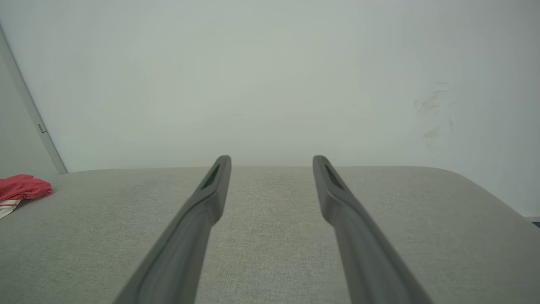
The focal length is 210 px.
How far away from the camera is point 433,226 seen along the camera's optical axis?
0.288 meters

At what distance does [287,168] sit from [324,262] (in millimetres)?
269

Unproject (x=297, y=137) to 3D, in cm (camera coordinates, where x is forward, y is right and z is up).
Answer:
(65.4, 8.8, 4.2)

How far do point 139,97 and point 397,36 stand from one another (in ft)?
2.608

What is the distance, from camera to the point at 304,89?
23.56 inches

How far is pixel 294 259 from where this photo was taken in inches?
9.95

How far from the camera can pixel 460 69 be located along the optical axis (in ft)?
1.715

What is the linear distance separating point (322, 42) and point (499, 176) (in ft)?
2.280

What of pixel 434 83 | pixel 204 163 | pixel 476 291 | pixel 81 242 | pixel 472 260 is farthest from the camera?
pixel 204 163

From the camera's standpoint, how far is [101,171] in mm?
574

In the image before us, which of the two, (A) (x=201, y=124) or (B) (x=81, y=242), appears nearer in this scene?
(B) (x=81, y=242)

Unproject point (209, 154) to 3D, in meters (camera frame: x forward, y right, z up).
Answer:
(0.722, -0.210, -0.014)

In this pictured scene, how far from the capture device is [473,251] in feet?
0.809

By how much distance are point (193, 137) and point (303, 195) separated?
0.486 metres

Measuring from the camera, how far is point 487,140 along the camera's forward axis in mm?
578

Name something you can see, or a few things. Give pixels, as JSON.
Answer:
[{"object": "garment", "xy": [23, 188]}]

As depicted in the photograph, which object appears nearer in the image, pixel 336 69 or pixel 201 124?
pixel 336 69

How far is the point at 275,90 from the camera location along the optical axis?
2.004 ft
